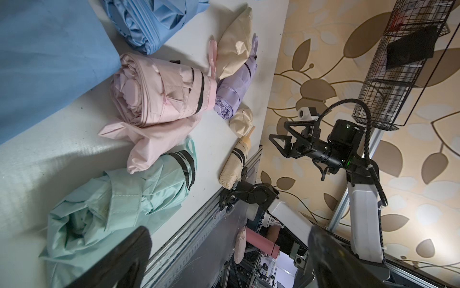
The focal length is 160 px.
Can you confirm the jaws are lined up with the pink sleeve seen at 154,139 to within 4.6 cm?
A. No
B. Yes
A
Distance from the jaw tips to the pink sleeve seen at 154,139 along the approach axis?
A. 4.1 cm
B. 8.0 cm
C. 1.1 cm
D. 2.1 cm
B
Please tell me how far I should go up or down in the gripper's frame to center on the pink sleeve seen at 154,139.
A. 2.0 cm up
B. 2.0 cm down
A
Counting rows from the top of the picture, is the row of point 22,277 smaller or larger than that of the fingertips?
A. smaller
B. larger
B
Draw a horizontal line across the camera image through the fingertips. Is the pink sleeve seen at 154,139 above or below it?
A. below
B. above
B
